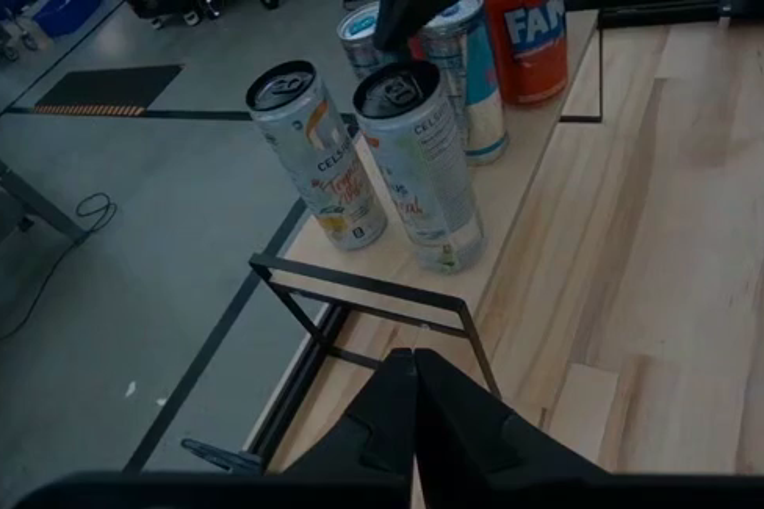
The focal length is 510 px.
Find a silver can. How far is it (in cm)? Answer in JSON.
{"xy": [295, 115], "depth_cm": 34.0}
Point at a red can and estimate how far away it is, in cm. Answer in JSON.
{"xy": [528, 30], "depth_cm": 41.3}
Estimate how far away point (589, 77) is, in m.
0.688
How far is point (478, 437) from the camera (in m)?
0.067
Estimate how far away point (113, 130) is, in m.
3.096
